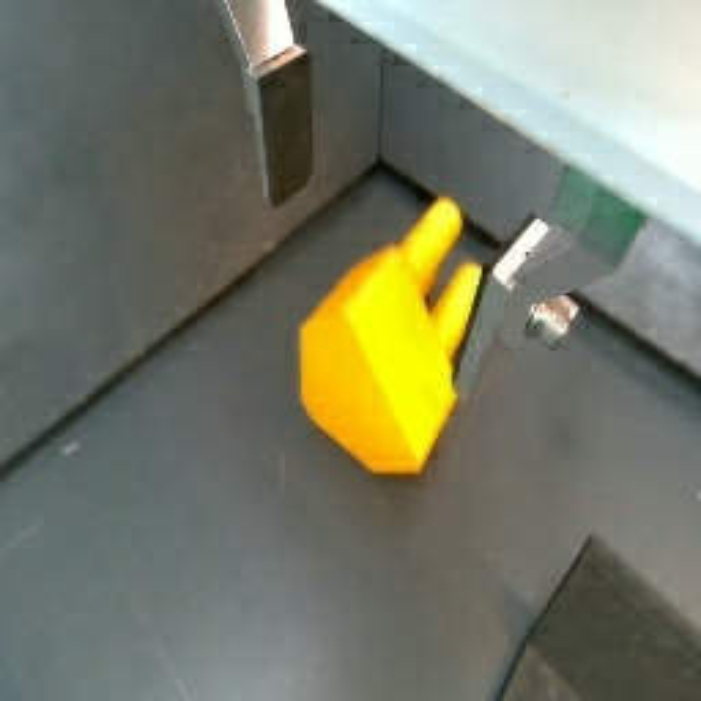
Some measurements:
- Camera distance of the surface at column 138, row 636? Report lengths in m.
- The surface at column 138, row 636 has a depth from the camera of 0.173 m.
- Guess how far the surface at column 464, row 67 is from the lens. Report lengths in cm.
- From where the picture was taken, the surface at column 464, row 67 is about 7.3 cm away.
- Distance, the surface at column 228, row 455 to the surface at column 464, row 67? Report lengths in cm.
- The distance separating the surface at column 228, row 455 and the surface at column 464, row 67 is roughly 17.6 cm.
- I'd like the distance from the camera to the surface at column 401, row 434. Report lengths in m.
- The surface at column 401, row 434 appears at a camera distance of 0.176 m.
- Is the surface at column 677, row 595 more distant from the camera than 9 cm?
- Yes
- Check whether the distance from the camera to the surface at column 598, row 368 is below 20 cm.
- No
